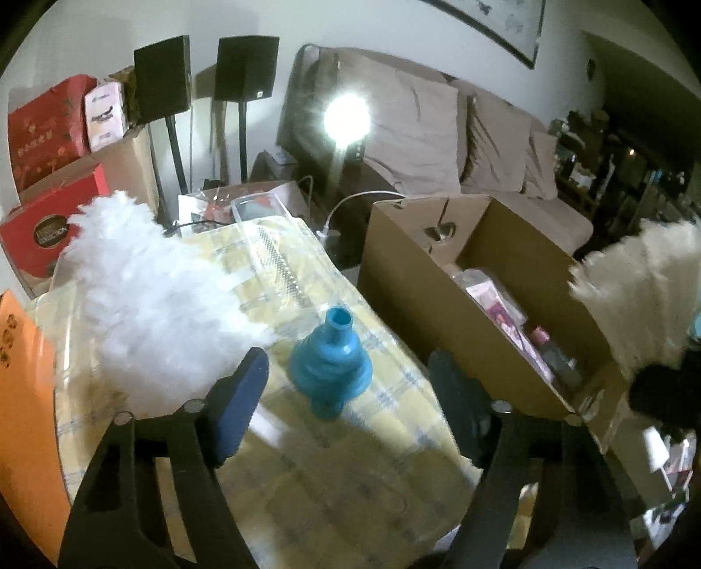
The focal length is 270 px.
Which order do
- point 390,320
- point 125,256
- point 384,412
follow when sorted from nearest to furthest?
point 125,256 < point 384,412 < point 390,320

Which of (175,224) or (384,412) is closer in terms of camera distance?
(384,412)

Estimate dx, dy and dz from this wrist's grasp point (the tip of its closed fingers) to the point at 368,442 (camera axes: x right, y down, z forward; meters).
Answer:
(0.014, 0.079, 0.038)

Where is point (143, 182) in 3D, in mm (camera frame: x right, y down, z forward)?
(-493, -241, 479)

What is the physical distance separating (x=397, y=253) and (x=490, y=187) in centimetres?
115.8

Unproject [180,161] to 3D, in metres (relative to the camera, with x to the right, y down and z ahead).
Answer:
(-0.508, -0.367, 0.647)

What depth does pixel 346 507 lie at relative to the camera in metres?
0.13

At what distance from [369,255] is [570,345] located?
13.47 inches

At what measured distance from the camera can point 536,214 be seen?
3.578 ft

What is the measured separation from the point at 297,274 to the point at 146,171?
591 mm

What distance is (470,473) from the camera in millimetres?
150

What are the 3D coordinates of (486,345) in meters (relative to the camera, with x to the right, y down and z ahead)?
(0.111, 0.050, 0.194)

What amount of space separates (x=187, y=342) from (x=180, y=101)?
0.70 meters

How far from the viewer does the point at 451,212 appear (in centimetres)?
37.7

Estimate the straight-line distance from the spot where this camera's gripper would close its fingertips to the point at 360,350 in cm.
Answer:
5.8

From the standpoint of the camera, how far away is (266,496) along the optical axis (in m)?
0.13

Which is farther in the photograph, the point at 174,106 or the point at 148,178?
the point at 148,178

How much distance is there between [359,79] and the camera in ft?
2.24

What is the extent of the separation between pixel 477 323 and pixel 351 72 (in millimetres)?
850

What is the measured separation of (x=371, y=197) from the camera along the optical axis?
0.48 meters

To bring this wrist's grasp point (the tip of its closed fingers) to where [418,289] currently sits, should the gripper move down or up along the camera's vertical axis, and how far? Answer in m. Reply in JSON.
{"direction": "up", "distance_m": 0.029}

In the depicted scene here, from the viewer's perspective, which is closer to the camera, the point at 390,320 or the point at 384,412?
the point at 384,412

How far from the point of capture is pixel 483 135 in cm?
101.1

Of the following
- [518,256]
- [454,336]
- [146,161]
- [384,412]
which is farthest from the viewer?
[146,161]

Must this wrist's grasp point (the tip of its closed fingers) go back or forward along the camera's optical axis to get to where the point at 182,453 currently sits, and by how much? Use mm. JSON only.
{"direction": "back", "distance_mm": 81}

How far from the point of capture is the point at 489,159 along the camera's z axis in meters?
1.07
